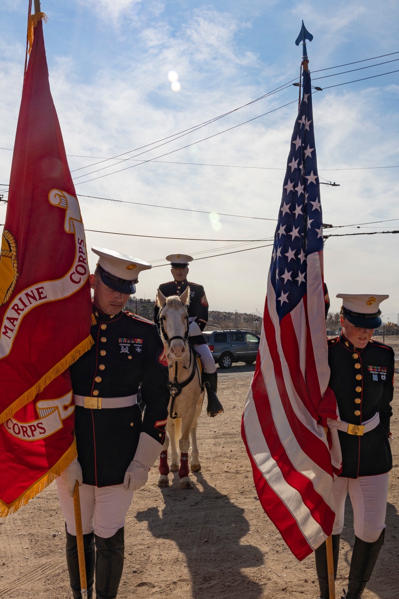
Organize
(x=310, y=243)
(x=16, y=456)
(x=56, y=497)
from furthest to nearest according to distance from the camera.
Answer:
(x=56, y=497) > (x=310, y=243) > (x=16, y=456)

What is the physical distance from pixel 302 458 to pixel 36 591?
2.26 meters

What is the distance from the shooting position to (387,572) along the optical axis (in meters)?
4.11

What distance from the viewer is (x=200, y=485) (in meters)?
6.50

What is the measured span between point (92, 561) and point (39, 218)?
90.7 inches

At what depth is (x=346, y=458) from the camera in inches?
132

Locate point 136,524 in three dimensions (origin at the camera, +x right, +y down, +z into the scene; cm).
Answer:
(-65, 231, 523)

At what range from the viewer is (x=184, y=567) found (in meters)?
4.25

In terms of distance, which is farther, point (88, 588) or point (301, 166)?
point (301, 166)

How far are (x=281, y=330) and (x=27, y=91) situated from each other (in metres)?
2.48

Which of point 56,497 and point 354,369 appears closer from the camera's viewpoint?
point 354,369

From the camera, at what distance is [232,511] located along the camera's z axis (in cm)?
551

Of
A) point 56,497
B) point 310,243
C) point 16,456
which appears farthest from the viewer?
point 56,497

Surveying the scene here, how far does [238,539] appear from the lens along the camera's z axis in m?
4.79

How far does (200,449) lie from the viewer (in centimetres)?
835

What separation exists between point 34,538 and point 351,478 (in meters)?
3.12

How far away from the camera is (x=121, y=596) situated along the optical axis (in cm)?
380

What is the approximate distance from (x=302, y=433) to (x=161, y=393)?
1.04m

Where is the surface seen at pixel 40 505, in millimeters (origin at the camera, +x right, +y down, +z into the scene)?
(-1788, 2308, 5699)

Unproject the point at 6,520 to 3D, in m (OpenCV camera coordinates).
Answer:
(-2.00, 2.29, 5.26)

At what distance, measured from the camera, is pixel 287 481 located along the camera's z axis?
3515mm

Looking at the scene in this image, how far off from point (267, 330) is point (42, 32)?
274 centimetres

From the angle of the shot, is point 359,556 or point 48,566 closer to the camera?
point 359,556
